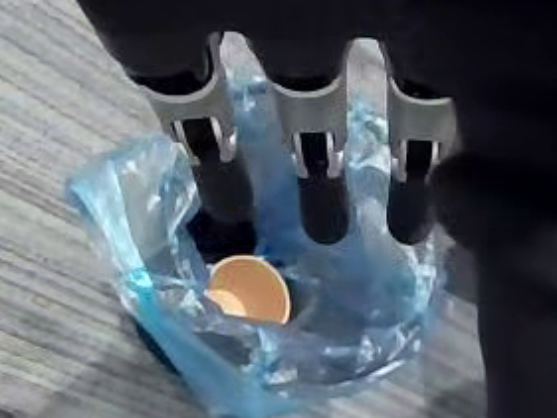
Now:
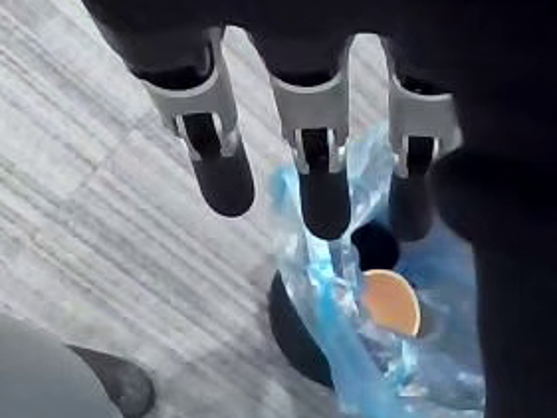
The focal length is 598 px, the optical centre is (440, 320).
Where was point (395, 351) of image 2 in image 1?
[253, 341]
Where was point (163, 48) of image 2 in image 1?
on the gripper
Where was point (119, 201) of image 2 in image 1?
out of view
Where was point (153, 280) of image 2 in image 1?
out of view
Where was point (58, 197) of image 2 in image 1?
out of view
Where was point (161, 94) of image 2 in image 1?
on the gripper
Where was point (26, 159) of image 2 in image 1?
out of view
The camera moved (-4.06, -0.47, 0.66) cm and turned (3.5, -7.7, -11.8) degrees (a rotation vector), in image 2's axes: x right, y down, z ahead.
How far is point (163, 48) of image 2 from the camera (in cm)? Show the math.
Match in image 1: it moves with the camera, so can't triangulate
Estimated depth ≈ 8.6 cm
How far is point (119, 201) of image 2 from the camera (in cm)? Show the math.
Match in image 1: out of view, so can't triangulate
Estimated depth ≈ 56.4 cm
